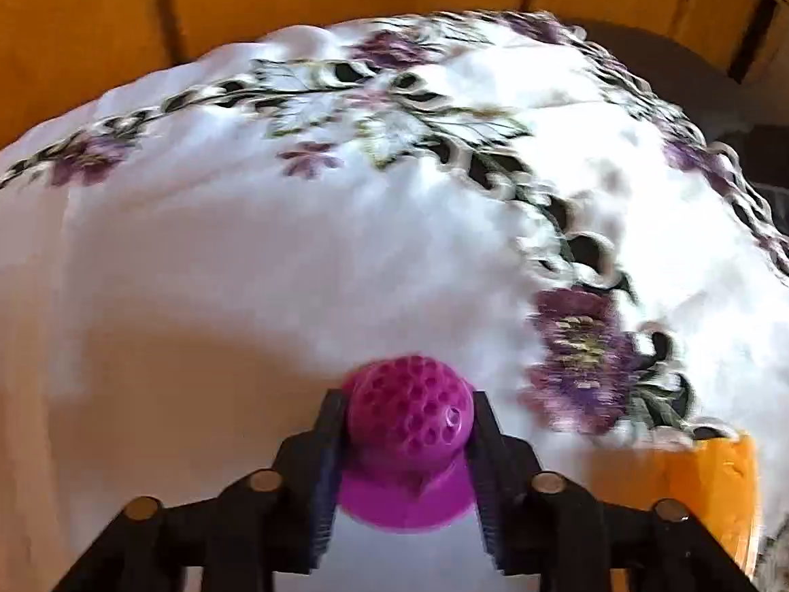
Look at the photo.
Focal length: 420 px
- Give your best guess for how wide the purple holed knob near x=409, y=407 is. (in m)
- 0.029 m
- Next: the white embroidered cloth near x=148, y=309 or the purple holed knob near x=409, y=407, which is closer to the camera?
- the purple holed knob
